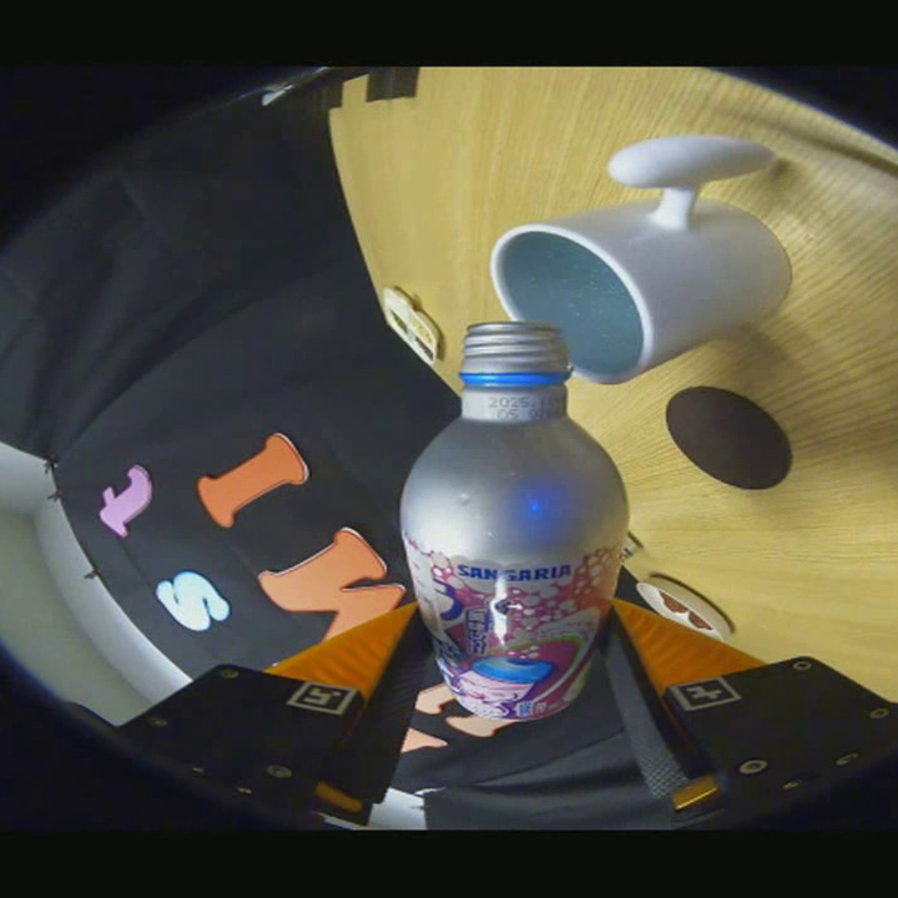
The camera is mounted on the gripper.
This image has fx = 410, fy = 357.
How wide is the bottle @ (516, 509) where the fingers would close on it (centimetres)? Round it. 6
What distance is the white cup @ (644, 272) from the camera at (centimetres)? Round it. 8
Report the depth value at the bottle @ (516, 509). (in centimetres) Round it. 9
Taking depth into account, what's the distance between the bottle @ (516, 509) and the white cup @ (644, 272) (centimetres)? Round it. 7
